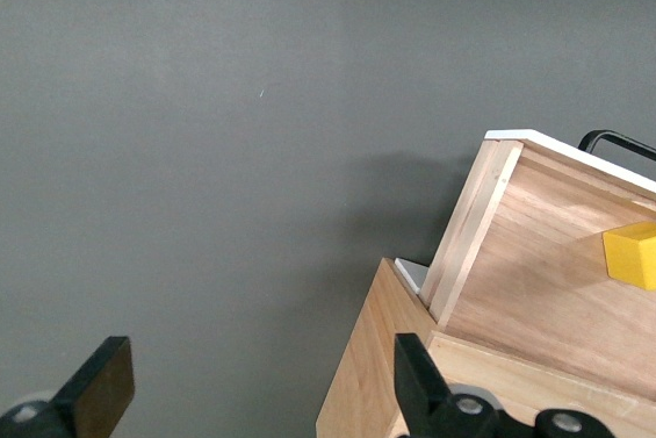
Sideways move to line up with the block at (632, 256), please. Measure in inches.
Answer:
13.1 right
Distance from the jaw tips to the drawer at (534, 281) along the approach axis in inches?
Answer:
11.7
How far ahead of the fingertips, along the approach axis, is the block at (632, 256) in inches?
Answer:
10.3
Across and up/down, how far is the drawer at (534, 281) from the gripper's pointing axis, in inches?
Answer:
10.2 right, 2.1 down
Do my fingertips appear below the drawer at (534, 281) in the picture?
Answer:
yes
